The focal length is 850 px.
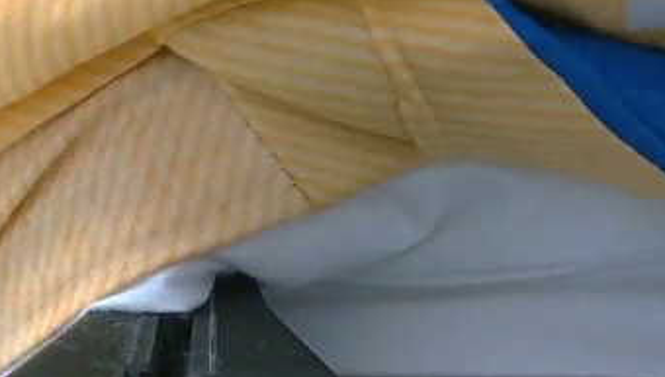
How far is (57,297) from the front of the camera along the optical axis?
11.6 centimetres

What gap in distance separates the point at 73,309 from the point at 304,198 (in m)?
0.035

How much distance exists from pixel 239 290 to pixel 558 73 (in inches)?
1.98

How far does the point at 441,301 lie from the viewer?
0.131 metres

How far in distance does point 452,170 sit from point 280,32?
0.033 metres

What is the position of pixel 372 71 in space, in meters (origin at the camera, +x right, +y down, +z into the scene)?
(0.005, -0.015, 0.110)

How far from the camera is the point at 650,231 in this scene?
133 mm

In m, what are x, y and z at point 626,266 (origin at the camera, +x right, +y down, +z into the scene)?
(0.044, 0.012, 0.134)

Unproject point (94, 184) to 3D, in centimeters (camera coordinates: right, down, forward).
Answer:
(-3.3, -0.1, 11.6)

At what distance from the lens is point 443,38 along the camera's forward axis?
0.354 feet

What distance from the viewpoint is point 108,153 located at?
0.380ft

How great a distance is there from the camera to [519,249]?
0.130 metres

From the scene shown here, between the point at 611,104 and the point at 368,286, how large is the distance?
0.143ft

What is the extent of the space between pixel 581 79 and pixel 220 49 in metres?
0.046

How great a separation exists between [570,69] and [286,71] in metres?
0.035

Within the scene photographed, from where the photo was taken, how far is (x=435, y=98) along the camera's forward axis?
112mm

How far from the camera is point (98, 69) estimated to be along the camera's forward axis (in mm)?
113

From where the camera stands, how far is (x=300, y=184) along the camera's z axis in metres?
0.115
